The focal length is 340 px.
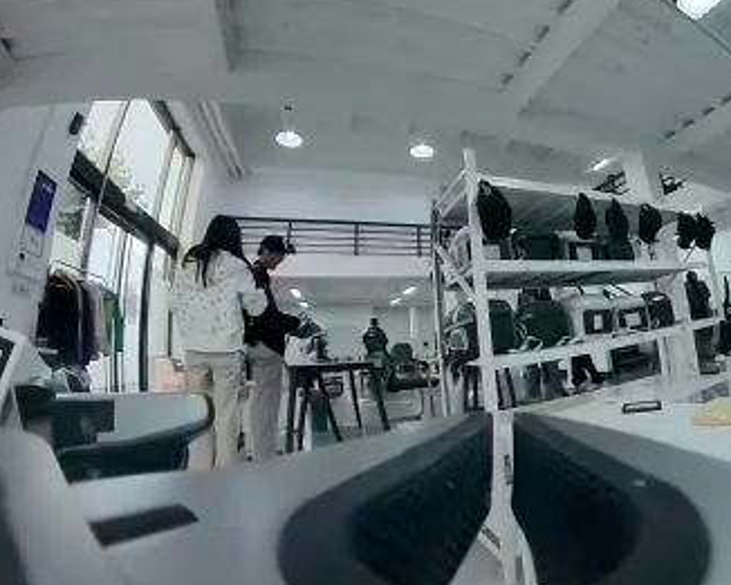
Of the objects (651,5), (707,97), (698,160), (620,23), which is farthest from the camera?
(698,160)

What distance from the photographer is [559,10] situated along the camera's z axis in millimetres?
1304

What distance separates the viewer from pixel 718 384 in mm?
1453

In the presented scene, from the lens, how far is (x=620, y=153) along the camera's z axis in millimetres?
2238

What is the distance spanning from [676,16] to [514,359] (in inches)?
89.89

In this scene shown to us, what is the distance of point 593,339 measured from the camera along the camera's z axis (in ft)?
4.780

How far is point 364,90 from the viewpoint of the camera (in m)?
2.046

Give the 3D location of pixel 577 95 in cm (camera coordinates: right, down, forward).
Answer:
(153.5, -154.6, 196.6)

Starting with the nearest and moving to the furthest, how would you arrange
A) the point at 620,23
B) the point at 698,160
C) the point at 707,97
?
the point at 620,23 → the point at 707,97 → the point at 698,160

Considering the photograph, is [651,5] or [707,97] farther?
[707,97]

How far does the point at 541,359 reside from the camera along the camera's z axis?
1.351m

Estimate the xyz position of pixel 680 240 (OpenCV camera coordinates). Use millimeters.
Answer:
(2027, -295, 1548)

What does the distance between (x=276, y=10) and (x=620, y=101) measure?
2.595m

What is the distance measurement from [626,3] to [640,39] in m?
0.347

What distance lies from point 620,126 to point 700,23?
1312 mm

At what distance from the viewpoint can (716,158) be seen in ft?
7.346

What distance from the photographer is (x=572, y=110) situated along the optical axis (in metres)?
2.172

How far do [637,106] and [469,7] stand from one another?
1.757 meters

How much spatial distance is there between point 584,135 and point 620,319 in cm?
164.5

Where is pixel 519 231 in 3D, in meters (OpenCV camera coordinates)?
(0.796, -0.316, 1.639)

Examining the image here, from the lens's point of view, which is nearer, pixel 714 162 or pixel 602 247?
pixel 602 247

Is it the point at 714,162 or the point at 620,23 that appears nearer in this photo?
the point at 620,23

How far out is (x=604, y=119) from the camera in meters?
2.195
